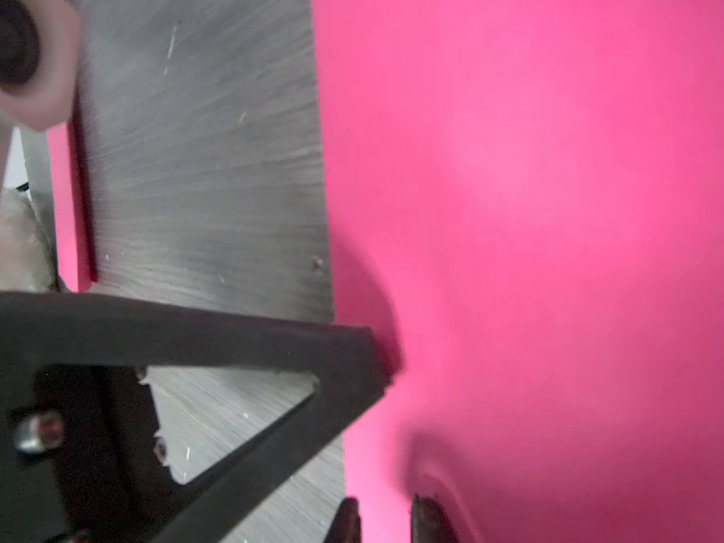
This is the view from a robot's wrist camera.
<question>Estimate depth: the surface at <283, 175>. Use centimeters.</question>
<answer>12.2</answer>
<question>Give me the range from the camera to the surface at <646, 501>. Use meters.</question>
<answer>0.059</answer>
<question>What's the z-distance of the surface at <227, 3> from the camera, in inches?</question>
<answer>5.2</answer>
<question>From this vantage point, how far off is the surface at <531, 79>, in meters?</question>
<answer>0.064</answer>
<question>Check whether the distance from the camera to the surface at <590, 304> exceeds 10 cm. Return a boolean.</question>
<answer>false</answer>
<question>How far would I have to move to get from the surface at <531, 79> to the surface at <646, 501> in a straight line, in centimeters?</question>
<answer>6.4</answer>
